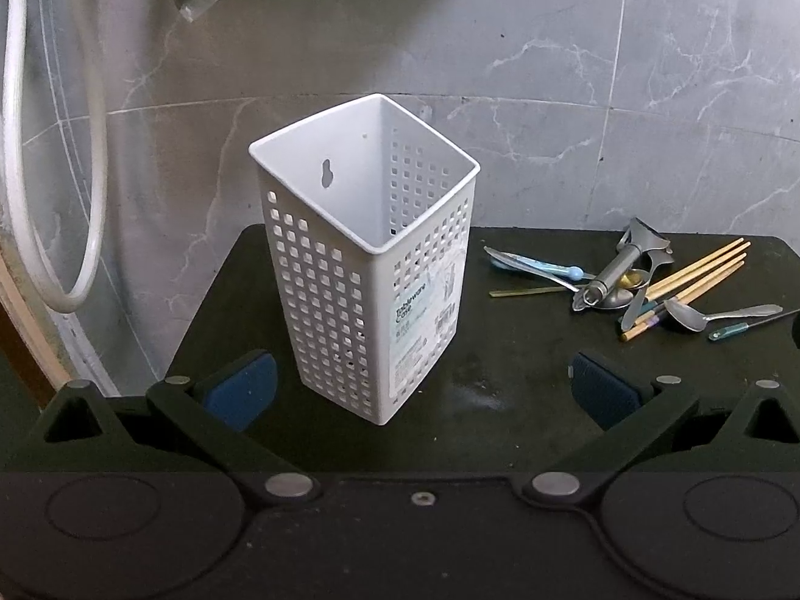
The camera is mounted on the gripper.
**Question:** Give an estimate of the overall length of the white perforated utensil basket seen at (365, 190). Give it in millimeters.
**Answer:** 199 mm.

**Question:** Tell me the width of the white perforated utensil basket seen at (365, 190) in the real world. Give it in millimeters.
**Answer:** 117 mm.

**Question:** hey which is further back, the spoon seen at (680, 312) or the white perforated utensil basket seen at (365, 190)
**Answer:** The spoon.

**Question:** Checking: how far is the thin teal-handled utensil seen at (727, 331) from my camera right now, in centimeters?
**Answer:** 37.0 cm.

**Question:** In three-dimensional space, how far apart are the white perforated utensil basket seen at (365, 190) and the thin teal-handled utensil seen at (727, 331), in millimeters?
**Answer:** 390 mm.

